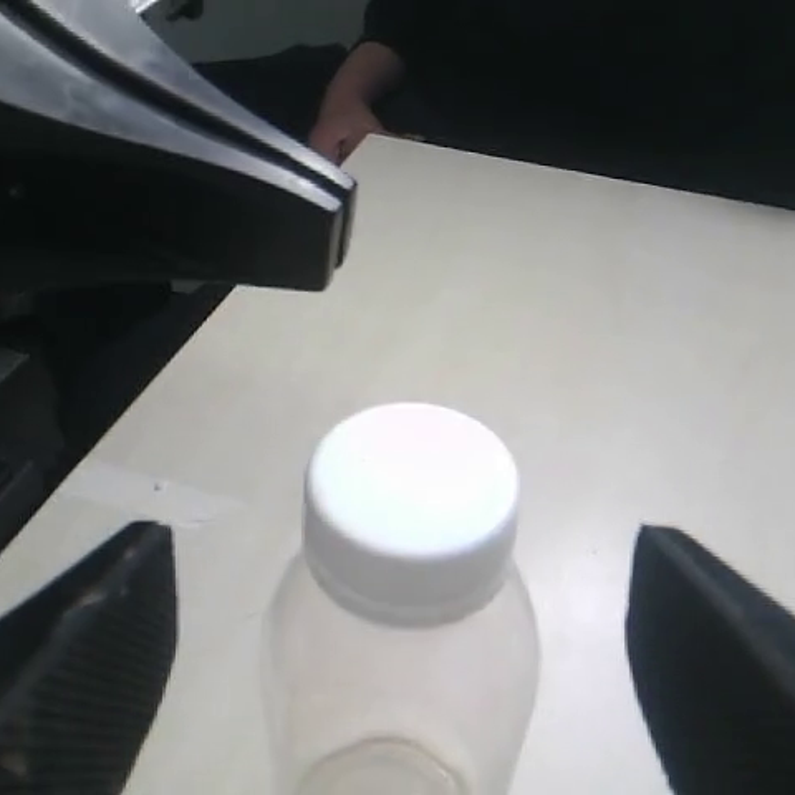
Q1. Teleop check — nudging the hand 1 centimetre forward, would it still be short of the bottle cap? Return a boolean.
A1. true

